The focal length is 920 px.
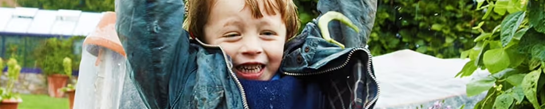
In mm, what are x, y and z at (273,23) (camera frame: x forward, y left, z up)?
(1862, -2, 63)

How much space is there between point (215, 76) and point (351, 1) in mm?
484

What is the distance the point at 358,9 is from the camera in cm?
214

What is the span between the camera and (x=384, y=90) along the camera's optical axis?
11.0 ft

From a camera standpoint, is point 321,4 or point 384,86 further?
point 384,86

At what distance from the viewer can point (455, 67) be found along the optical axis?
11.5ft

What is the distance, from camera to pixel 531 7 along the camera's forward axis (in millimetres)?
1938

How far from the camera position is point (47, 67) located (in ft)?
64.2

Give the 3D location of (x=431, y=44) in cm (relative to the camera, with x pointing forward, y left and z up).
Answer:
(500, -85, 6)

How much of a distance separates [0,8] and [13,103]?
22.0 metres

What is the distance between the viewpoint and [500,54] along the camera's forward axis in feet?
6.61

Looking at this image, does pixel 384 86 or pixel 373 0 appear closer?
pixel 373 0

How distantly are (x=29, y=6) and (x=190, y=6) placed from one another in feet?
103

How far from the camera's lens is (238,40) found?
1842mm

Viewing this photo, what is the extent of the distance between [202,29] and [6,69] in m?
25.9

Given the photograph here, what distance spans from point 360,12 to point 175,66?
1.78 ft

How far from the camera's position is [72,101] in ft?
28.2

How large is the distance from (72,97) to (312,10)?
4854mm

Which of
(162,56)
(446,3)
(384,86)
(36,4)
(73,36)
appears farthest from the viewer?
(36,4)

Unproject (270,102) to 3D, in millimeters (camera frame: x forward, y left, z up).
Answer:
(1847, 5, -95)

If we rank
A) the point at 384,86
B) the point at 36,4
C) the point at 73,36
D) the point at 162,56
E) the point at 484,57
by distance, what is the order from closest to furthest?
the point at 162,56
the point at 484,57
the point at 384,86
the point at 73,36
the point at 36,4

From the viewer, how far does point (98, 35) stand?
3.26m

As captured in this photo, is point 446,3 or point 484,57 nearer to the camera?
point 484,57
